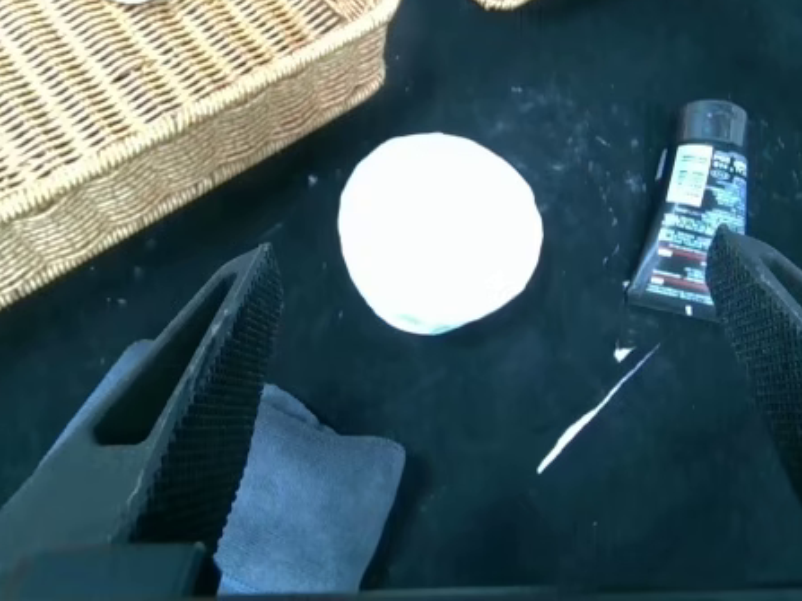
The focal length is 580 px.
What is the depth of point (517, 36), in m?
0.392
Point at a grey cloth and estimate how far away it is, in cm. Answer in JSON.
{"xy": [320, 476], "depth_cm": 23.6}
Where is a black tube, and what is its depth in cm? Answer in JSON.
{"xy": [702, 169], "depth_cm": 33.7}
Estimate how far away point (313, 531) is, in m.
0.230
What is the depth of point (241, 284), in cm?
10.3
